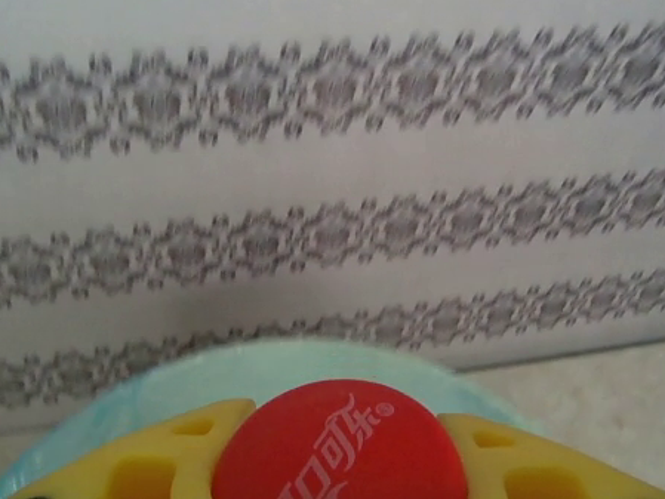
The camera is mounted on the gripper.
The Euclidean distance from the spot at (345, 151) to the red cap at (339, 481) measures 38 centimetres.
From the viewpoint of this photo, the spot at (101, 267) is 46 centimetres away.
Measured from the camera, the farther of the spot at (522, 403) and the red cap at (339, 481) is the spot at (522, 403).
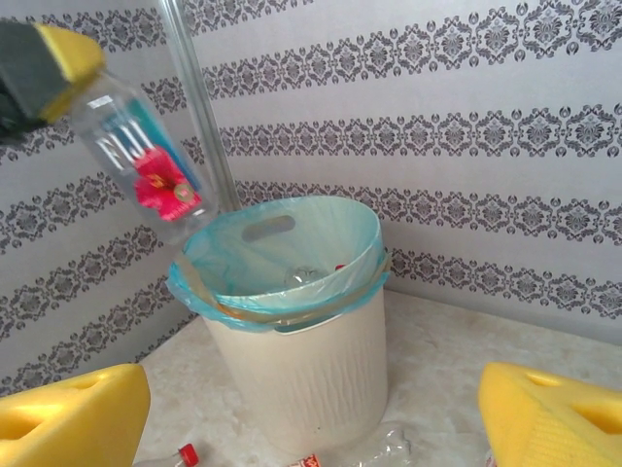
The Euclidean distance from the bin at (321, 380) to the spot at (334, 72) measures 52 centimetres.
From the viewpoint of this photo, the spot at (405, 349) is 68 centimetres away.
Measured from the camera, the farther of the bin at (321, 380) and the blue-green bag at (283, 293) is the bin.
